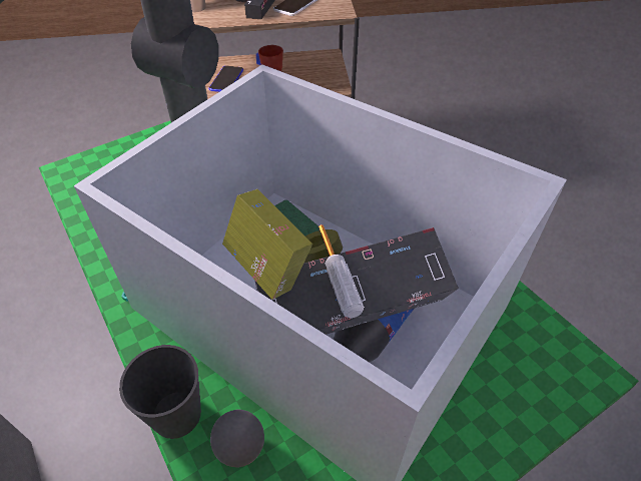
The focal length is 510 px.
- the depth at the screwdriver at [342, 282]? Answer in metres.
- roughly 0.512 m
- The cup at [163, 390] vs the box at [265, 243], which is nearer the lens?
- the box
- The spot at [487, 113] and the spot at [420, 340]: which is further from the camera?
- the spot at [487, 113]
